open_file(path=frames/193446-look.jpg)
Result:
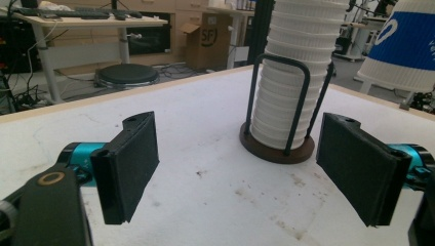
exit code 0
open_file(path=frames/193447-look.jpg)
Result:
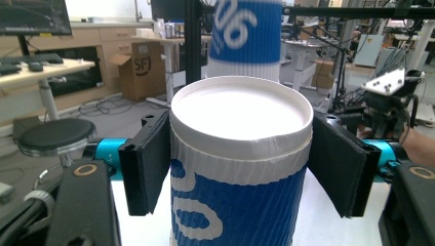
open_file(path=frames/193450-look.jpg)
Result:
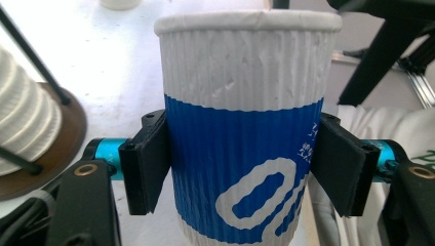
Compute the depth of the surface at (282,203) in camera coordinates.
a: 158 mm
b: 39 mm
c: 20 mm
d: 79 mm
d

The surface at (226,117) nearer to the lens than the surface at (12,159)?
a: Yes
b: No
a

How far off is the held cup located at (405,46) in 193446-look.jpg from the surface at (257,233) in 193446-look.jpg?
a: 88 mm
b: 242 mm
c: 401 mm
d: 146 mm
b

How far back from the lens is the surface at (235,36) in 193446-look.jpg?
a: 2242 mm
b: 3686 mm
a

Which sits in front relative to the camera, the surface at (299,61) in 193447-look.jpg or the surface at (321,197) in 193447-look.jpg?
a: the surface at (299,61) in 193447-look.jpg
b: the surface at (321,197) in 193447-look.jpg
b

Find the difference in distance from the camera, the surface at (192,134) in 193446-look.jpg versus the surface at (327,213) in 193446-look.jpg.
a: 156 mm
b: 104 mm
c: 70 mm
b

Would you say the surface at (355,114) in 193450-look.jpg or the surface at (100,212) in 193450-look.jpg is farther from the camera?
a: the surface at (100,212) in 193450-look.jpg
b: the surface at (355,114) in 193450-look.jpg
b

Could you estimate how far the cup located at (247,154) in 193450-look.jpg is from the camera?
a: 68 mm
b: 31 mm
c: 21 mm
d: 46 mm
a

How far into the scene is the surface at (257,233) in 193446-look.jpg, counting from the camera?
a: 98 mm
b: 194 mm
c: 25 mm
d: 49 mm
b

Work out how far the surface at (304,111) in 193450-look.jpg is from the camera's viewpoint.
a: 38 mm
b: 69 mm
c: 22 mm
b

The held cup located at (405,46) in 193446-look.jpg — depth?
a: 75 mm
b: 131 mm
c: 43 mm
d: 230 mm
d

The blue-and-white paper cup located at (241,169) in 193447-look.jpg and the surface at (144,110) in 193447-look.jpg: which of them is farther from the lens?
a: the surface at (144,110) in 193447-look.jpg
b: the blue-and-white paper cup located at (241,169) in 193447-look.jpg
a

